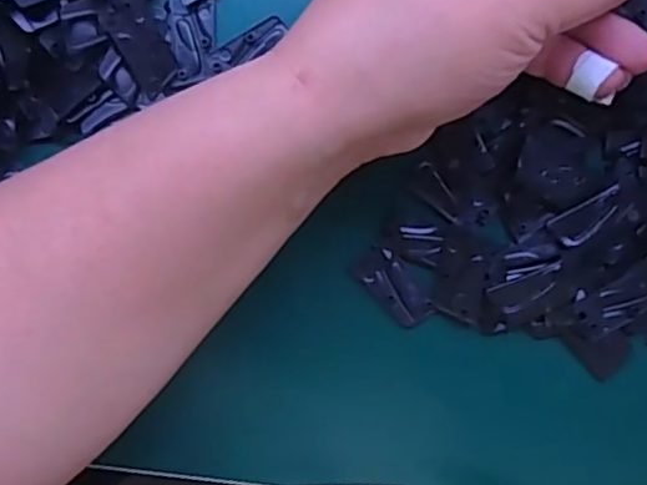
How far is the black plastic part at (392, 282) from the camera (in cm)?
27.6
